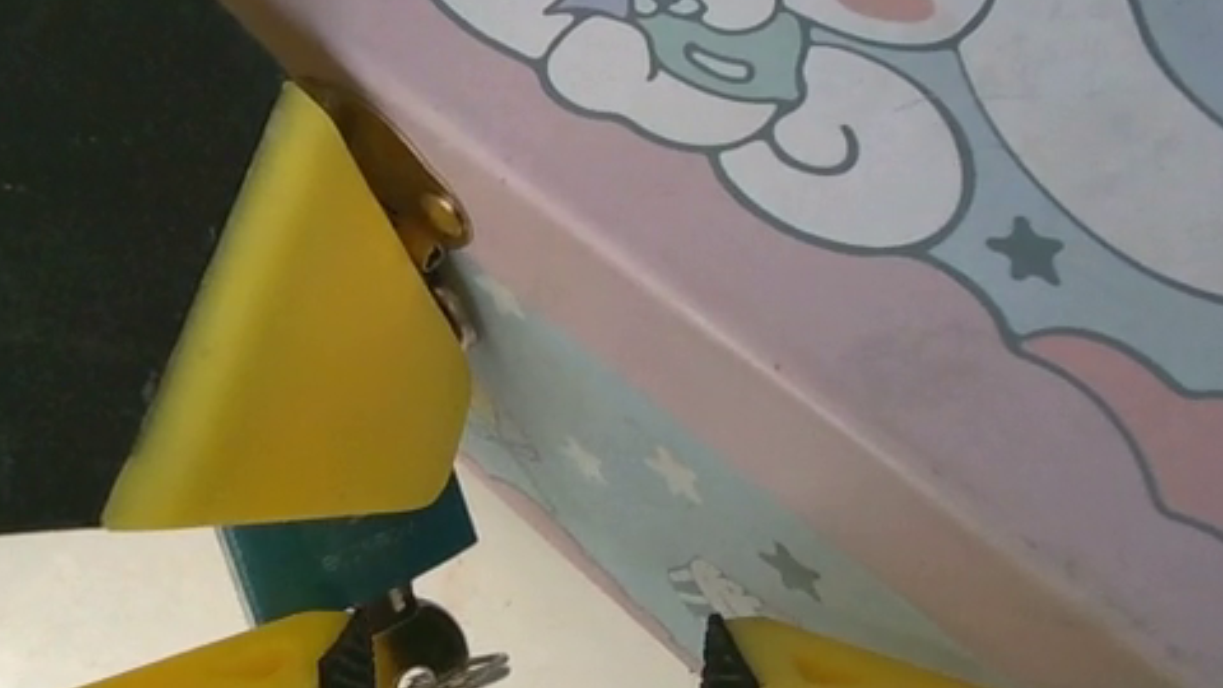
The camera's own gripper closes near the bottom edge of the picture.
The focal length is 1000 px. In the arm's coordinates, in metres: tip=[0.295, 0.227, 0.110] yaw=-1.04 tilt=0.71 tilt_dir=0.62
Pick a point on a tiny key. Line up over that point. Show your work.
Tiny key: at (424, 666)
Spot straight below the gripper: (571, 608)
Offset right in the image ≈ -0.014 m
Offset up in the image ≈ -0.002 m
Image right, in the arm's axes = (cos(yaw), sin(yaw)) = (cos(-1.04), sin(-1.04)) = (0.506, -0.862)
Image up, in the arm's axes = (-sin(yaw), cos(yaw)) = (0.862, 0.506)
Move = offset right × image right + offset up × image up = -0.014 × (0.506, -0.862) + (-0.002) × (0.862, 0.506) = (-0.009, 0.011) m
Target = tip + move = (0.295, 0.227) + (-0.009, 0.011) = (0.286, 0.238) m
Distance to move = √((-0.009)² + 0.011²) = 0.014 m
Lined up before moving (within 0.02 m)? 0.014 < 0.02, so yes
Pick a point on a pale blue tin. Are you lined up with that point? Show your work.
Pale blue tin: at (865, 77)
Spot straight below the gripper: (571, 608)
Offset right in the image ≈ 0.028 m
Offset up in the image ≈ 0.048 m
Image right, in the arm's axes = (cos(yaw), sin(yaw)) = (cos(-1.04), sin(-1.04)) = (0.506, -0.862)
Image up, in the arm's axes = (-sin(yaw), cos(yaw)) = (0.862, 0.506)
Move = offset right × image right + offset up × image up = 0.028 × (0.506, -0.862) + 0.048 × (0.862, 0.506) = (0.056, 0.000) m
Target = tip + move = (0.295, 0.227) + (0.056, 0.000) = (0.351, 0.227) m
Distance to move = √(0.056² + 0.000²) = 0.056 m
Lined up (within 0.02 m)? 0.056 ≥ 0.02, so no
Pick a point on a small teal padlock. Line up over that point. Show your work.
Small teal padlock: at (352, 556)
Spot straight below the gripper: (571, 608)
Offset right in the image ≈ -0.020 m
Offset up in the image ≈ 0.009 m
Image right, in the arm's axes = (cos(yaw), sin(yaw)) = (cos(-1.04), sin(-1.04)) = (0.506, -0.862)
Image up, in the arm's axes = (-sin(yaw), cos(yaw)) = (0.862, 0.506)
Move = offset right × image right + offset up × image up = -0.020 × (0.506, -0.862) + 0.009 × (0.862, 0.506) = (-0.002, 0.022) m
Target = tip + move = (0.295, 0.227) + (-0.002, 0.022) = (0.293, 0.249) m
Distance to move = √((-0.002)² + 0.022²) = 0.022 m
Lined up before moving (within 0.02 m)? 0.022 ≥ 0.02, so no
